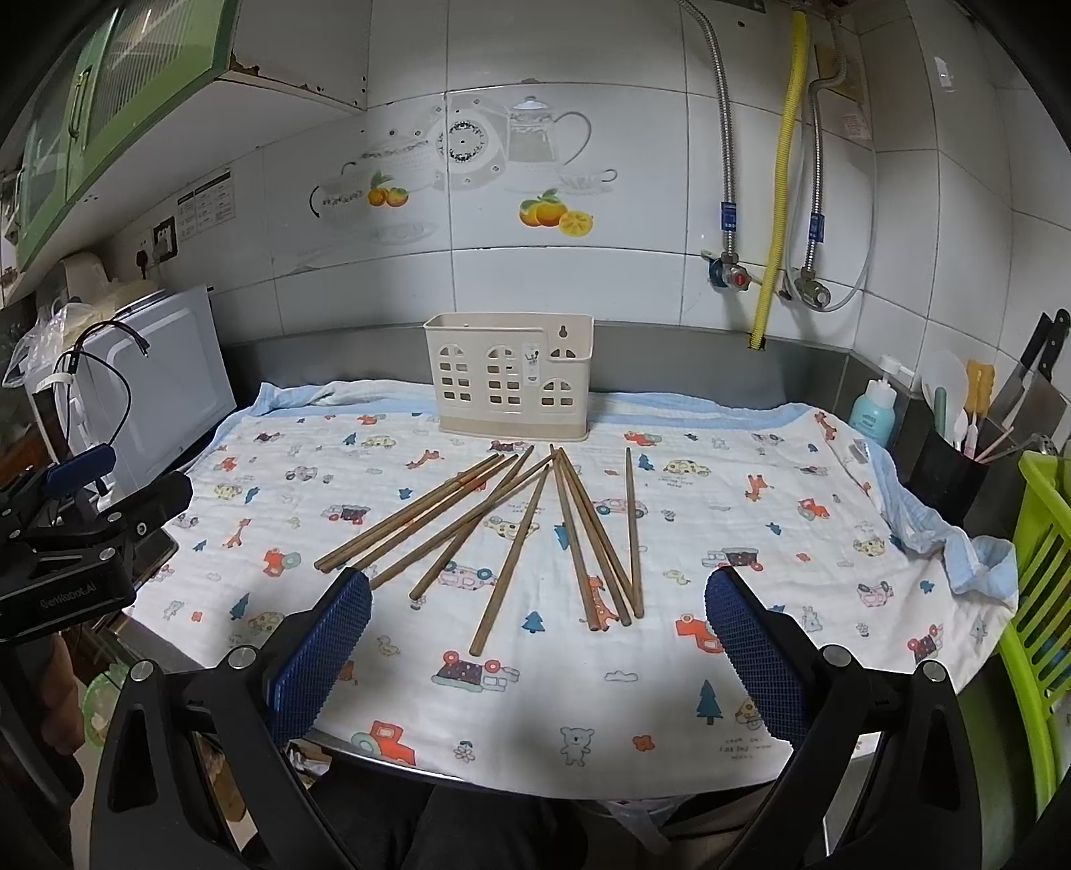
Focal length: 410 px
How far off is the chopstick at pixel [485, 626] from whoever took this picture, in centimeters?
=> 28.1 centimeters
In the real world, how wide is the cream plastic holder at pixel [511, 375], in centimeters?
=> 18.8 centimeters
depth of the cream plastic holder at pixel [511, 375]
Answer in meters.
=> 0.463 meters
